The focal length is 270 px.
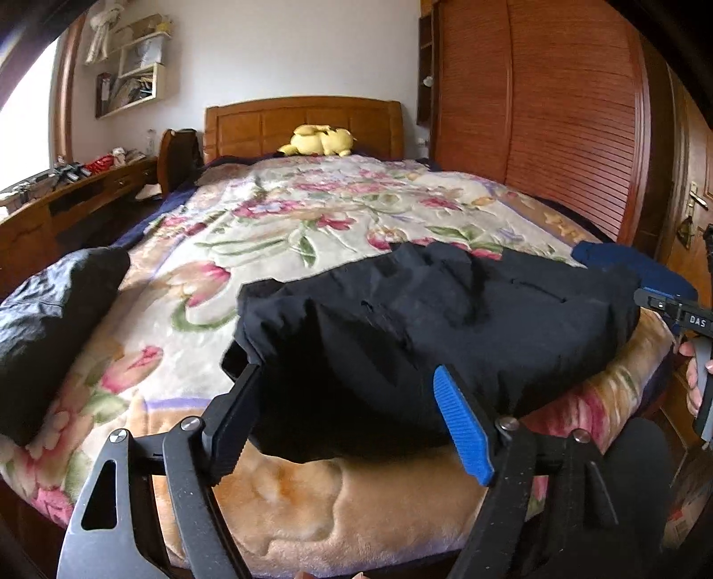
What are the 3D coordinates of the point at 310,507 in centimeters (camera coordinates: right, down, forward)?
(-2.3, 12.5, 13.0)

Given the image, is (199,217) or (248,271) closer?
(248,271)

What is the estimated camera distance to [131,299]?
333 mm

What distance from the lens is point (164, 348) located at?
25.0cm

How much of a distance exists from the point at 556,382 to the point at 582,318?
0.247 ft

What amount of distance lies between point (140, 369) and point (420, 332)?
0.888ft

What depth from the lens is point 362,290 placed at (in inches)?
10.45

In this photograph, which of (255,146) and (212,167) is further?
(255,146)

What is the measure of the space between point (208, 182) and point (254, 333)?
4.518 feet

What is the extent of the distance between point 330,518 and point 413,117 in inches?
89.75

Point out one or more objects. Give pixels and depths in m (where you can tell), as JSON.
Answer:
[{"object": "large black jacket", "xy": [437, 321], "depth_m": 0.202}, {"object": "wooden wardrobe", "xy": [557, 112]}, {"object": "floral blanket", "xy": [285, 232], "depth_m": 0.548}, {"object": "yellow plush", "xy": [321, 140], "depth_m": 1.463}, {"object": "dark folded garment", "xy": [49, 321]}]

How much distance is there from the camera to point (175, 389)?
198mm

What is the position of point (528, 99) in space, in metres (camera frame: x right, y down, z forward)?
(0.763, -0.855, 0.752)

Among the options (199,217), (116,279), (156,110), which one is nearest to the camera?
(116,279)

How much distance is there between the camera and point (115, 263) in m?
0.327

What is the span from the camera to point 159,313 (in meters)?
0.306

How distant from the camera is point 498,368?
0.155 metres

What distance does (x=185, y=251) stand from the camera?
1.560ft
